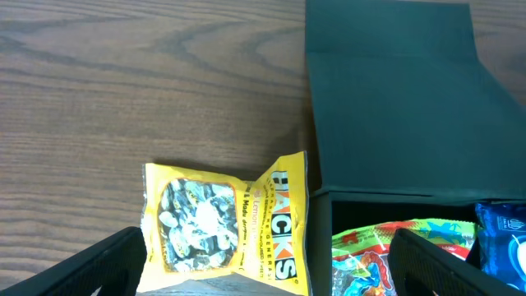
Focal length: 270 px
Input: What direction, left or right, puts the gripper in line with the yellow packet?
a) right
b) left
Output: b)
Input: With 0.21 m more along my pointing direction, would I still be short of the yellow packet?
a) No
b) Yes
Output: a)
